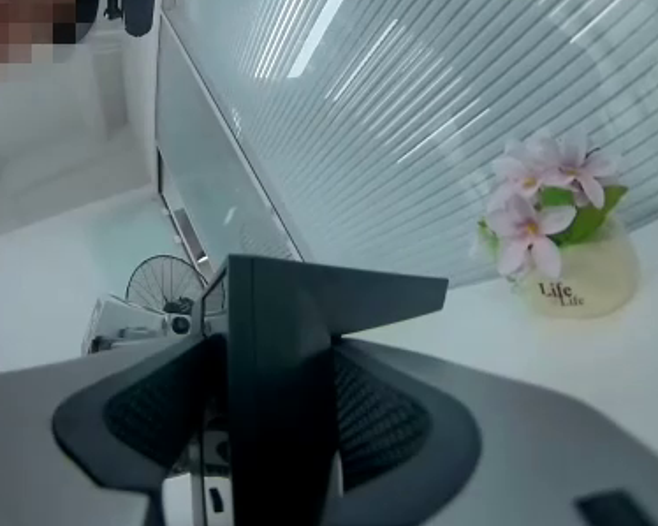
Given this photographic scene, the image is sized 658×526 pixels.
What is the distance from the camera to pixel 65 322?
5.896 feet

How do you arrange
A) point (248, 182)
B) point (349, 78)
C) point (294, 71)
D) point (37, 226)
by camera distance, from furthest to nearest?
1. point (37, 226)
2. point (248, 182)
3. point (294, 71)
4. point (349, 78)

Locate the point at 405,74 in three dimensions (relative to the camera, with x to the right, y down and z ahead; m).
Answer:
(0.148, -0.311, 0.391)

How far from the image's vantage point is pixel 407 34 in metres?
0.347

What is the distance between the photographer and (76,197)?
1.971m

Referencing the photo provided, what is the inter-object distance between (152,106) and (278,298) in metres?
2.012

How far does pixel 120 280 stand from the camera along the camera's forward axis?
2114 mm

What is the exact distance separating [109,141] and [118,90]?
0.682m

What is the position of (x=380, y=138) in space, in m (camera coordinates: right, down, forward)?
(0.110, -0.237, 0.489)

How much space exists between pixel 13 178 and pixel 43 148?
0.520m

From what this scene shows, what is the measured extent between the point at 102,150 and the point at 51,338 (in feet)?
7.228

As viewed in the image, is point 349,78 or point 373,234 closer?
point 349,78

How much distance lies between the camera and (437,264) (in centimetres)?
54.0

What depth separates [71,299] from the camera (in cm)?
184.7

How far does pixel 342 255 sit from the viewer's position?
0.729 m

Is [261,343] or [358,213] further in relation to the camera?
[358,213]

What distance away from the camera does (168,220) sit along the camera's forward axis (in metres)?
2.441

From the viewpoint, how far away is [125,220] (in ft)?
7.287

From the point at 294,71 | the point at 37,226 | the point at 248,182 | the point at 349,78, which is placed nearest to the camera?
the point at 349,78

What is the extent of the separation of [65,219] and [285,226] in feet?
9.172

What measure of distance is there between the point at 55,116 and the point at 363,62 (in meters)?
3.256

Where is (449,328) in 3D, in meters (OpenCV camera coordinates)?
(0.204, 0.112, 0.457)

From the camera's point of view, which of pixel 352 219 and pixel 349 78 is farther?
pixel 352 219
